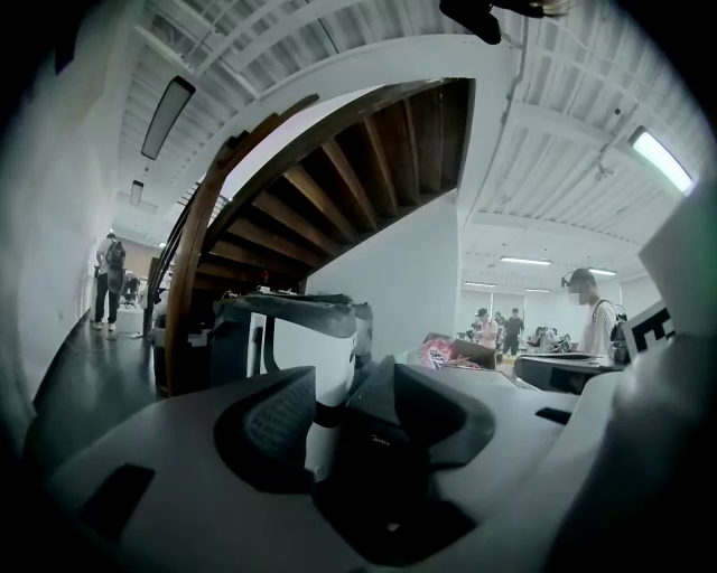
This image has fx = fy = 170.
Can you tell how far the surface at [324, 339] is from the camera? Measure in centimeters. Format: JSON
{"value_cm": 62.8}
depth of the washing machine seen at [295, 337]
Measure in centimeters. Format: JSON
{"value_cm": 61.2}
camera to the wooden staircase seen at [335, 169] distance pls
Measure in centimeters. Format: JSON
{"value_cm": 103.9}
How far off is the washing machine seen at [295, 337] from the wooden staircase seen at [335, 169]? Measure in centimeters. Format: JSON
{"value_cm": 107.7}
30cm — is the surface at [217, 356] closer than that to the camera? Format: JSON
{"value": false}
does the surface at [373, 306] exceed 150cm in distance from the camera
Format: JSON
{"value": true}
